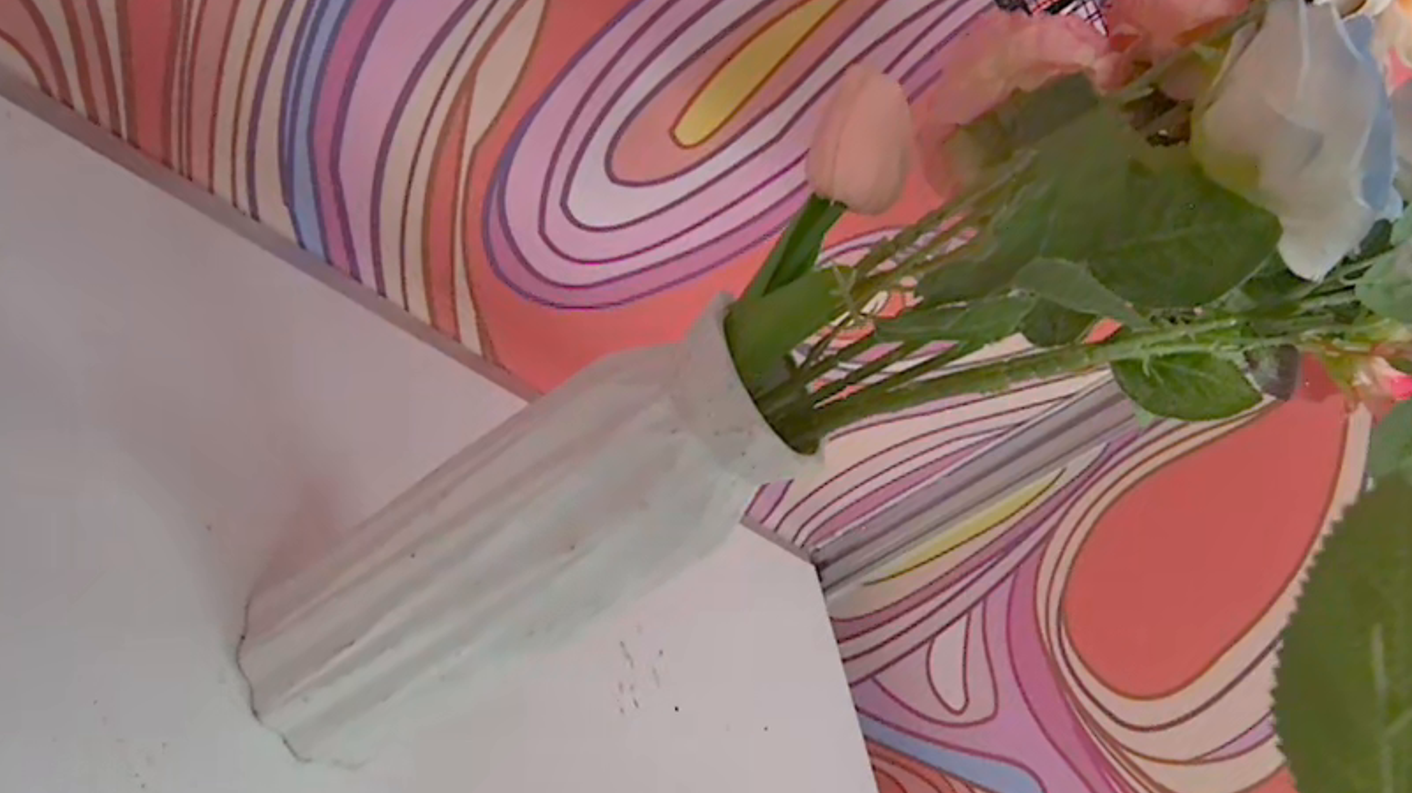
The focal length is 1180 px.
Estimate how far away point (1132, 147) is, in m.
0.37
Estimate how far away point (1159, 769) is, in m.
0.88
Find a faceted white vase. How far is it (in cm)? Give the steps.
Pixel: (605, 487)
Edges: (456, 455), (571, 635)
Span in the image = sqrt((571 - 456)**2 + (635 - 455)**2) = 214 px
Physical span ~ 7.5 cm
Distance = focal length * physical span / span in the image = 1180 * 7.5 / 214 = 41.4 cm
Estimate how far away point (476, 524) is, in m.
0.43
